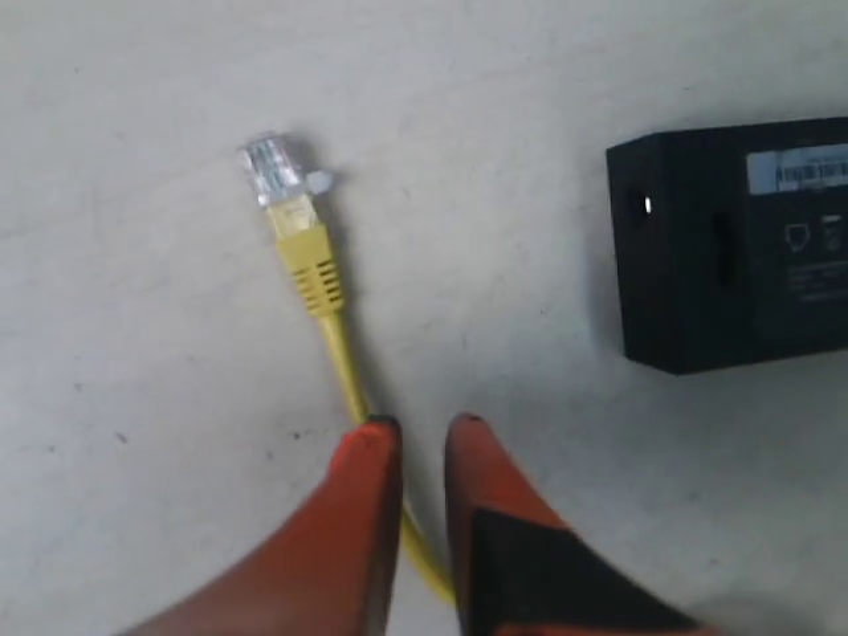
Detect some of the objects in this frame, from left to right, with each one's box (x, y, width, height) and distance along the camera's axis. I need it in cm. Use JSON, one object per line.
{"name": "yellow ethernet cable", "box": [245, 134, 209, 469], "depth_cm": 14.6}
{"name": "black box", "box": [607, 118, 241, 256], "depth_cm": 13.7}

